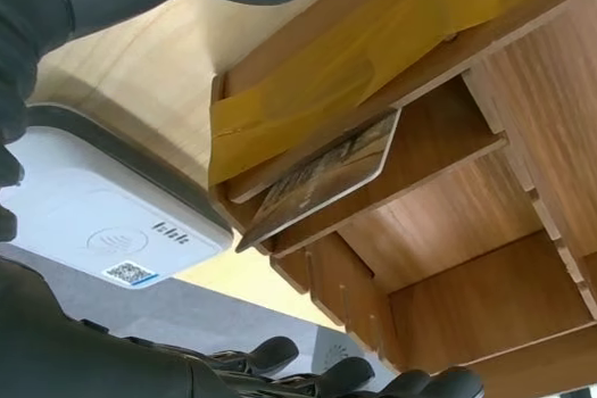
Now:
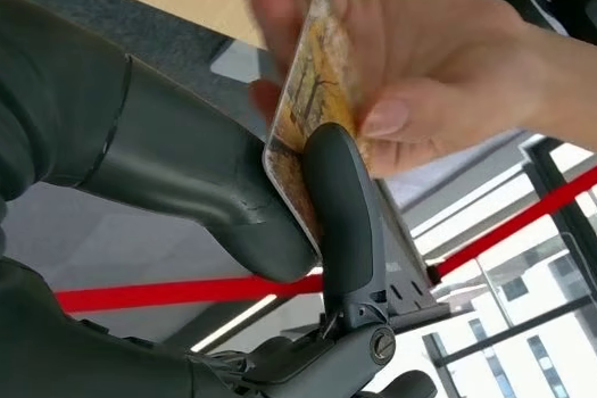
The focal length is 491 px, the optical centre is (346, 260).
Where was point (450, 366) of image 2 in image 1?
out of view
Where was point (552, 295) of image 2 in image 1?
out of view
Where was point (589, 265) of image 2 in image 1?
out of view
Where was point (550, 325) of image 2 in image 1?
out of view
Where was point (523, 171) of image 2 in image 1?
hidden
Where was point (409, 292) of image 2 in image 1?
out of view
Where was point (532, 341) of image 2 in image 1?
out of view
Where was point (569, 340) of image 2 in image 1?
out of view
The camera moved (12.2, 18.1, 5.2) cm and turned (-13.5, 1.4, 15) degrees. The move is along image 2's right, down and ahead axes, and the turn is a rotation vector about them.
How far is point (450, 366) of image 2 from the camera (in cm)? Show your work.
In image 1: out of view, so can't triangulate
Depth by eye ~ 400.7 cm
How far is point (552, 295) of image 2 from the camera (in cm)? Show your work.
In image 1: out of view, so can't triangulate
Depth by eye ~ 363.4 cm
